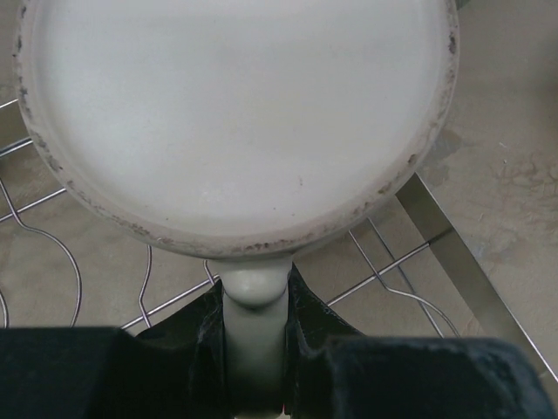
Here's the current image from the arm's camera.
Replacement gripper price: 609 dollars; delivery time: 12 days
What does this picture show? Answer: A dark gripper holds a pale oval object with a worn rim by its narrow end, above a metal wire rack on a grey-brown surface.
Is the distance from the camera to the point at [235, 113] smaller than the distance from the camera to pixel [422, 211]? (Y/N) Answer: Y
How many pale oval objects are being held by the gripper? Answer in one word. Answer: One
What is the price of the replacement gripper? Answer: The replacement gripper costs 609 dollars.
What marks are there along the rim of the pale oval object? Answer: Dark, worn chips or specks
